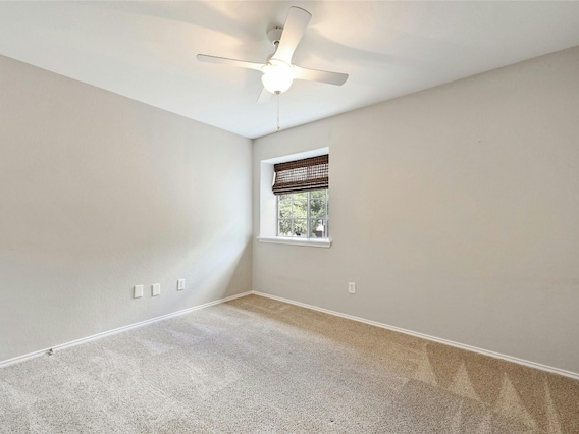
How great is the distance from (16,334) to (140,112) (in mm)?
2119

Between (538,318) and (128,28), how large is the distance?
3.42m

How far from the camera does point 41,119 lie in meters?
2.11

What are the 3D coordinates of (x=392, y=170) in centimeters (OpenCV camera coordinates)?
(101, -45, 275)

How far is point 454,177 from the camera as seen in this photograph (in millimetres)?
2416

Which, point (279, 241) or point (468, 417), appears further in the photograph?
point (279, 241)

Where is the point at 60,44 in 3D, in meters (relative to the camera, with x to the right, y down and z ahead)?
(-1.57, -1.18, 1.84)

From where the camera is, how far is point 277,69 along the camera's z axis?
1.64 metres

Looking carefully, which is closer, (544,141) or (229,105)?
(544,141)

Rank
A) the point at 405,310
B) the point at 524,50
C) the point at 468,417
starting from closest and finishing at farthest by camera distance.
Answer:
the point at 468,417, the point at 524,50, the point at 405,310

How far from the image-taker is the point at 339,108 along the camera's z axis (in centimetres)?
294

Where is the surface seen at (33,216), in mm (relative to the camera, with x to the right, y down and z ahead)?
(-1983, -4, 2076)

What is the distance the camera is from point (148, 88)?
8.03 feet

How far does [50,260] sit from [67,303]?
39 cm

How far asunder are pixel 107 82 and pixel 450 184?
10.1 feet

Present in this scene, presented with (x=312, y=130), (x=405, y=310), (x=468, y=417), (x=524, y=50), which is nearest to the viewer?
(x=468, y=417)

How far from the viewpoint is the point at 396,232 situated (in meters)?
2.72

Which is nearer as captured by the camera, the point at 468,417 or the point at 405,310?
the point at 468,417

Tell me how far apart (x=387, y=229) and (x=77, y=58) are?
2.95 m

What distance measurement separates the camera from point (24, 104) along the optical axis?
2.04m

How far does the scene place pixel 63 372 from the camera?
188 centimetres

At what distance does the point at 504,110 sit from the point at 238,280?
10.9ft

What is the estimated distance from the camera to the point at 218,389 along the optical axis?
5.71 feet
